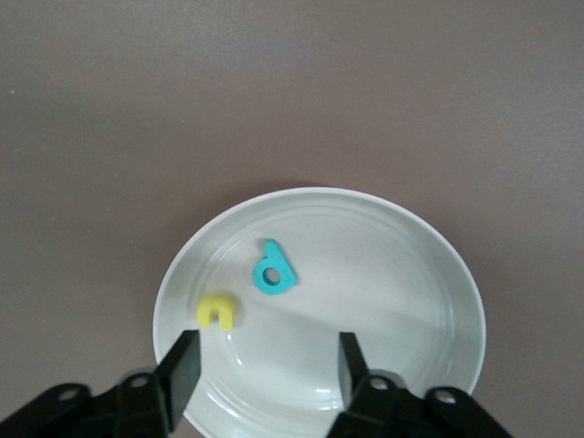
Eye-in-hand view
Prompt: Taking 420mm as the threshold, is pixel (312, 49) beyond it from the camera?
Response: No.

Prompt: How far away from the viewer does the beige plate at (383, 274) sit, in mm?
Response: 218mm.

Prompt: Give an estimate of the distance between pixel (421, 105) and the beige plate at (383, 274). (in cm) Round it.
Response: 10cm.

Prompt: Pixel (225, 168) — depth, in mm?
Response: 212mm.

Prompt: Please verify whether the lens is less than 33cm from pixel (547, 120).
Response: Yes.

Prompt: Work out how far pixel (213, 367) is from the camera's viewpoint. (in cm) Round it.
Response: 24cm.

